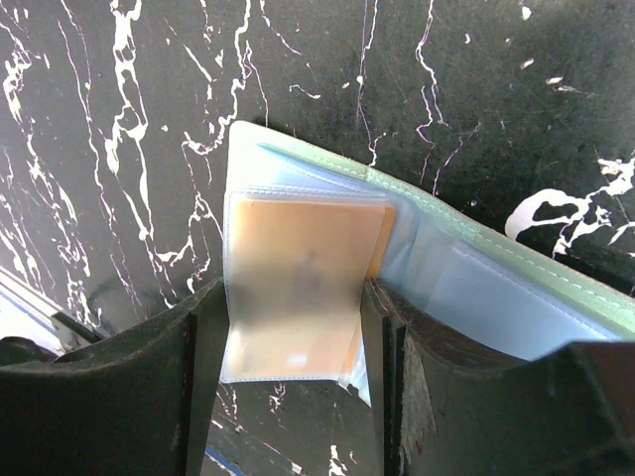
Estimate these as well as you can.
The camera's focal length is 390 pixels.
**Can you see whether the spot at (353, 161) or the spot at (279, 395) is farther from the camera?**
My answer is the spot at (279, 395).

**Camera-to-spot at (293, 318) range?**
I'd say 14.8 centimeters.

**What's the distance from my viewpoint to the spot at (216, 127)?**
It's roughly 16.7 centimeters from the lens.

**Could you estimate how far the spot at (414, 244) is from the camera?**
Its depth is about 12.9 centimeters.

**Could you work out the distance between the spot at (157, 288) and the spot at (279, 395)?**
They're about 10.6 centimeters apart.

**please estimate depth for the spot at (157, 288)**
It's 25.7 centimeters away.

**Tell me the distance from the viewpoint to the spot at (503, 92).**
10.4 centimeters or so.

